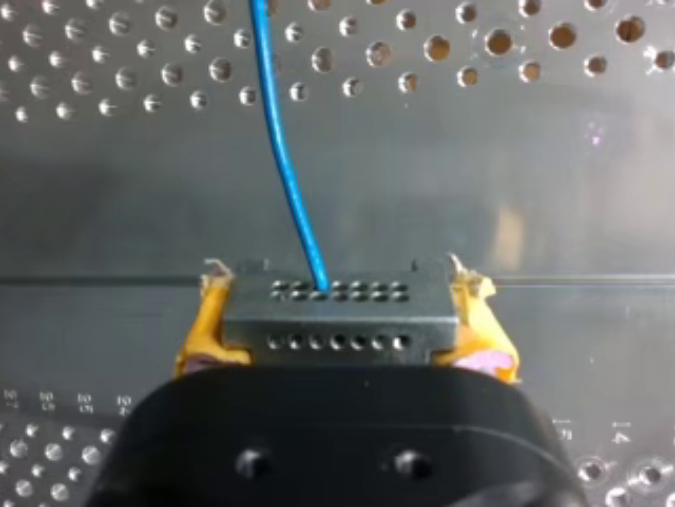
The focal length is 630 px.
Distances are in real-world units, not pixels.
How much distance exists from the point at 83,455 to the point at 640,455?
0.231 m

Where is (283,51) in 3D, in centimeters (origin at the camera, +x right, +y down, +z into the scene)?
(-1.9, -7.3, 22.9)

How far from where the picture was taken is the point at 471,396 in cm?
8.2

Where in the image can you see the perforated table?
(22, 212)

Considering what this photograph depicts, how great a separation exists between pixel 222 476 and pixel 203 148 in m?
0.189

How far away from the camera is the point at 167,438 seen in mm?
77

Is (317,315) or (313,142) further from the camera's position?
(313,142)

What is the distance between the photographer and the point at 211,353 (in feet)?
0.378

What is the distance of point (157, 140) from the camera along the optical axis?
249 millimetres

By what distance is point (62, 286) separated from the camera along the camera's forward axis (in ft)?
0.895

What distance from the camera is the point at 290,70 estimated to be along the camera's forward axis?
23.0 centimetres

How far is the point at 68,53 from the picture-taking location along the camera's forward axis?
0.826ft

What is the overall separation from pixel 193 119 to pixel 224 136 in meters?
0.014

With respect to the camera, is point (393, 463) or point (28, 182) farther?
point (28, 182)

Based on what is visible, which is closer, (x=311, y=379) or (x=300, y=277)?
(x=311, y=379)

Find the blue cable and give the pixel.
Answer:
[287,159]

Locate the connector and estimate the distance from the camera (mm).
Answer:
(336,322), 113 mm

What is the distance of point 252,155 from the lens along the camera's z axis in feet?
0.786

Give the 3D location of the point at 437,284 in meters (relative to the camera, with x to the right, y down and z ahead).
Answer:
(0.019, 0.006, 0.122)

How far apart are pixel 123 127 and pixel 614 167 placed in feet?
0.598
